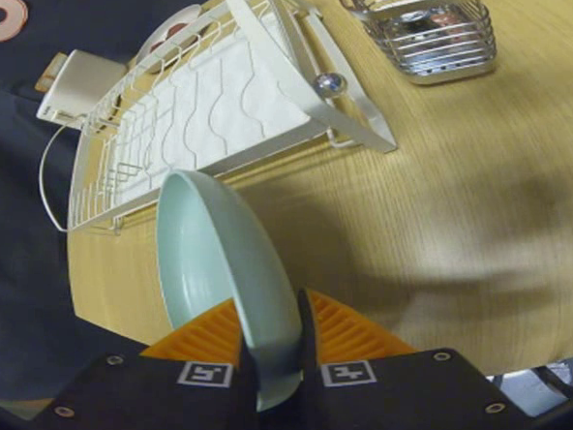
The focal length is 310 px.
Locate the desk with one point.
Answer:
(561, 145)

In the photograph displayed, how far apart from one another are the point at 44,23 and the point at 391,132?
2.831 ft

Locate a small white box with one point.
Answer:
(79, 86)

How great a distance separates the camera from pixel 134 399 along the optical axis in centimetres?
6.1

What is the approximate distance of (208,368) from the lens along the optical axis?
8.0 centimetres

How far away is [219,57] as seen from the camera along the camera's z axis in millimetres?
369

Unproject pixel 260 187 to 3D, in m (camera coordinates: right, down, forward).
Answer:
(-0.025, -0.026, 0.295)

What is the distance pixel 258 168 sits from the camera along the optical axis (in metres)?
0.299

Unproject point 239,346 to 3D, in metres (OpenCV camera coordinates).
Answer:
(-0.015, 0.046, 0.099)

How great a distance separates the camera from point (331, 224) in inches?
9.58

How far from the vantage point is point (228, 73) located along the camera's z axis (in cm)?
35.0

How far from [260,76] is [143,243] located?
26.8 cm

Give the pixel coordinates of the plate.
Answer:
(223,260)

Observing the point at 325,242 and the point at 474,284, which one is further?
the point at 325,242

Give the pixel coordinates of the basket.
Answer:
[430, 23]

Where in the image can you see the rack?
[213, 106]

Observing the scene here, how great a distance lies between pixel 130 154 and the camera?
1.539 feet

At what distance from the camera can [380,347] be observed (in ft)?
0.316

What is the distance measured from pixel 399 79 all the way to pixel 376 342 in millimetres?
205

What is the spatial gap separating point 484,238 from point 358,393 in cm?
15.1

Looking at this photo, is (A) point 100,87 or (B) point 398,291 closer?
(B) point 398,291

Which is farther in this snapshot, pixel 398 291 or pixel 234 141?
pixel 234 141
